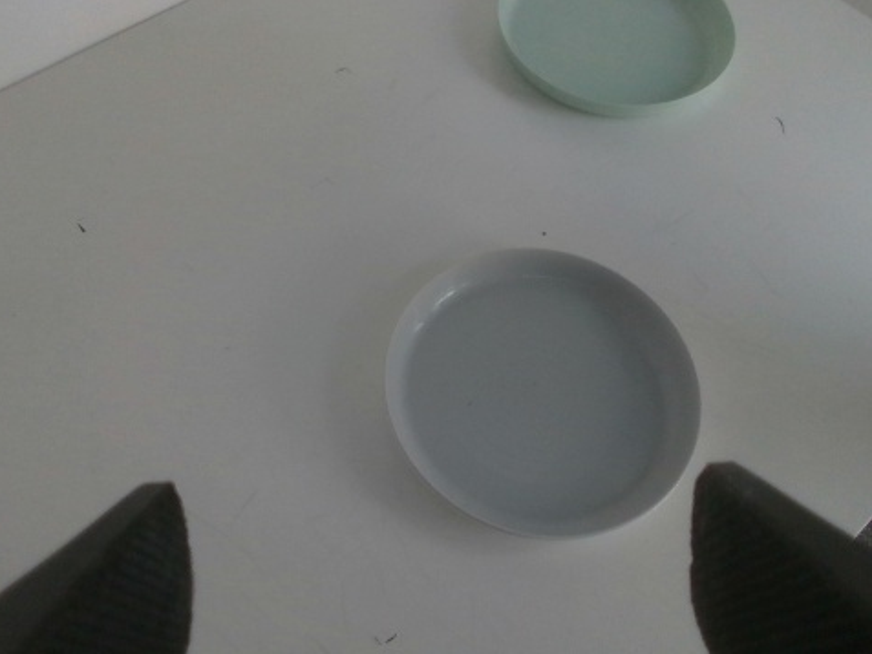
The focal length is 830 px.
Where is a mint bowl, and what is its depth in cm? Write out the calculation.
Pixel: (618, 42)
Edges: (509, 56), (732, 56)
Span in the image = 732 - 509 = 223 px
Physical span ~ 17.9 cm
Depth = focal length * physical span / span in the image = 830 * 17.9 / 223 = 66.6 cm
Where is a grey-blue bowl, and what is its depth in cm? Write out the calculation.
Pixel: (545, 388)
Edges: (386, 393), (699, 393)
Span in the image = 699 - 386 = 313 px
Physical span ~ 18.3 cm
Depth = focal length * physical span / span in the image = 830 * 18.3 / 313 = 48.5 cm
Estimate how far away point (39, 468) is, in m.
0.471
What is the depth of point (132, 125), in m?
0.612
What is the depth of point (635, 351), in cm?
53.1
